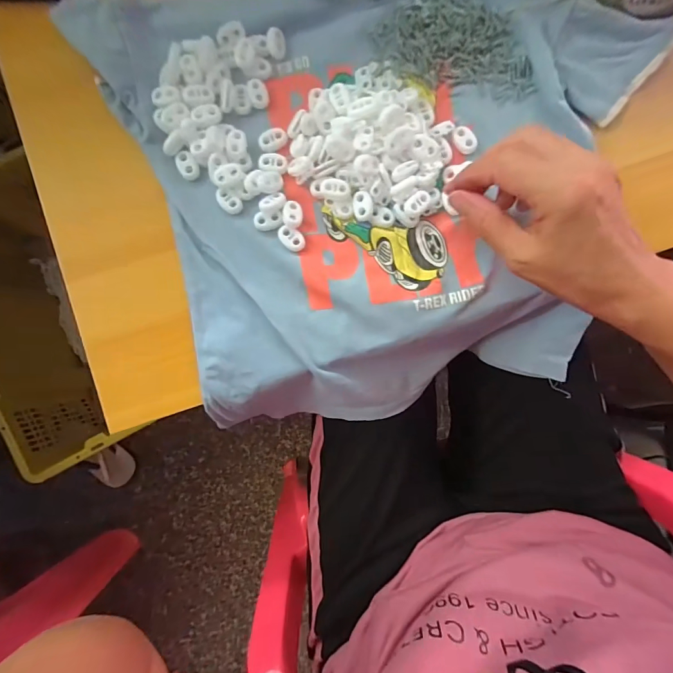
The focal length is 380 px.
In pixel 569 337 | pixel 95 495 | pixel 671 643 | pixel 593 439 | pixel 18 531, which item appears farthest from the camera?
pixel 95 495

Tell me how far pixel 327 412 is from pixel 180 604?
737 mm

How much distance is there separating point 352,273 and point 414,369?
0.101 m

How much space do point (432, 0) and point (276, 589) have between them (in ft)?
1.921

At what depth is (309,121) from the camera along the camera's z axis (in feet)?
0.922

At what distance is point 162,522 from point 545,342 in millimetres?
827

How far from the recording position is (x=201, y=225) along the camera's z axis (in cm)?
28.8

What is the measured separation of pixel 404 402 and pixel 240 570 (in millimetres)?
675

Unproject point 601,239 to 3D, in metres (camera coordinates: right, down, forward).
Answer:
(0.151, -0.055, 0.214)

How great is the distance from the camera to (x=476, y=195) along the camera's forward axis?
0.248 m

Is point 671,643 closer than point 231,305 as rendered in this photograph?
Yes

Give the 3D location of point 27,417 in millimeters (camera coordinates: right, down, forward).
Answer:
(-495, 129, 601)

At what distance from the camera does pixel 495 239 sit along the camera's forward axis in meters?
0.248

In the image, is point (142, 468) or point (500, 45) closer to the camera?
point (500, 45)

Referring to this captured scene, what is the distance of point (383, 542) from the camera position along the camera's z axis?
353 mm

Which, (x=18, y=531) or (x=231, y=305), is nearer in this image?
(x=231, y=305)

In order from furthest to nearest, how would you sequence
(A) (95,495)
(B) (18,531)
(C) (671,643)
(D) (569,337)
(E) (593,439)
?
1. (A) (95,495)
2. (B) (18,531)
3. (E) (593,439)
4. (D) (569,337)
5. (C) (671,643)

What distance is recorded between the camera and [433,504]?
1.197 ft

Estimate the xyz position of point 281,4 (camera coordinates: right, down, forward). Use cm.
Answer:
(-4.2, -25.5, 28.8)

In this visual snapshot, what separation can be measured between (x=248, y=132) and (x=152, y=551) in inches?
33.36

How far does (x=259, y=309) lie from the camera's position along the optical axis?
0.284 meters

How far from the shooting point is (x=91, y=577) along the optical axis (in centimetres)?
63.9

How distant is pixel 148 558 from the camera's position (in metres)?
0.787
